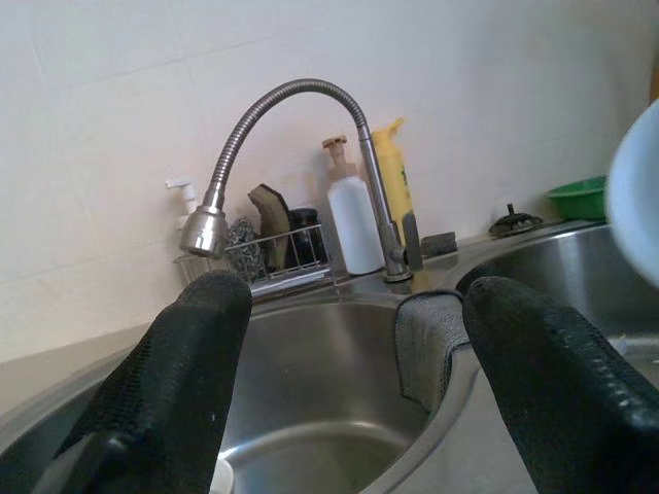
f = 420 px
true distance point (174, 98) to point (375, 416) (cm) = 50.5
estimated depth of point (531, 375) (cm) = 7.3
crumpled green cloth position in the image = No crumpled green cloth in view.
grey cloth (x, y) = (424, 341)
